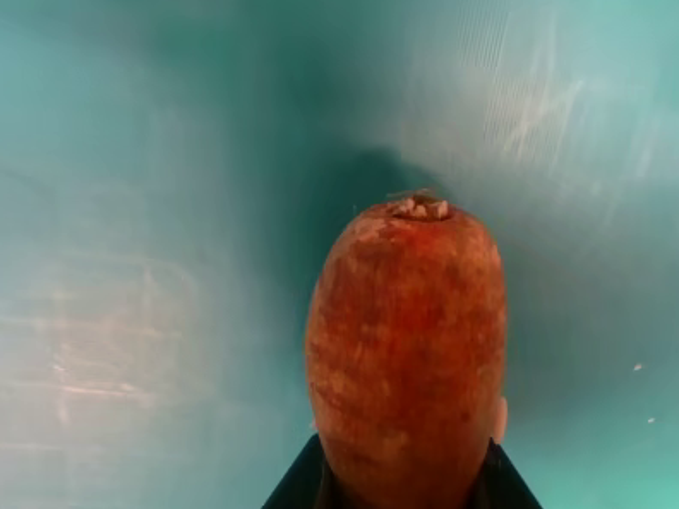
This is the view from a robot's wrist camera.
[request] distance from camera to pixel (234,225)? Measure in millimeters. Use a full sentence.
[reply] Seen from the camera, pixel (234,225) lies at a depth of 91 millimeters.
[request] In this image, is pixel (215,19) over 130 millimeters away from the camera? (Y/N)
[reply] N.
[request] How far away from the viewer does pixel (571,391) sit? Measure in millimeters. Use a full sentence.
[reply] Looking through the camera, pixel (571,391) is about 102 millimeters away.
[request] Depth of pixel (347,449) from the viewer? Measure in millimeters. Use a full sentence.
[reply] The picture puts pixel (347,449) at a depth of 73 millimeters.
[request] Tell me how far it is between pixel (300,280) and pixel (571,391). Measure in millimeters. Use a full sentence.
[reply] Going straight from pixel (300,280) to pixel (571,391) covers 56 millimeters.
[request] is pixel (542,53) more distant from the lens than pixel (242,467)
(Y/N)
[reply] N.
